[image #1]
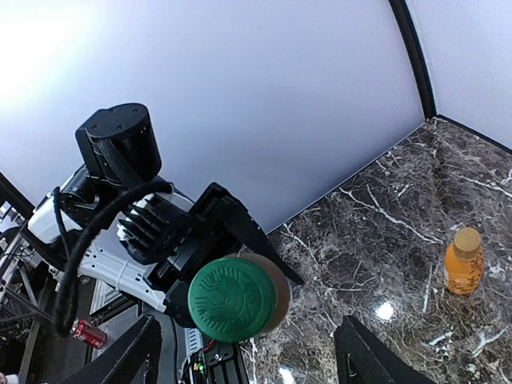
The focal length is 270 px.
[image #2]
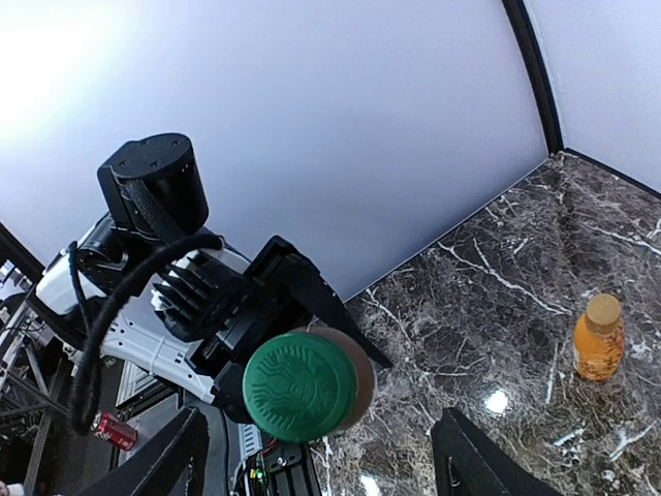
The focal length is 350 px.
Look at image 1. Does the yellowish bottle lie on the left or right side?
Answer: right
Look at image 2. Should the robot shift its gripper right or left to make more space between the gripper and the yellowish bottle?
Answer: left
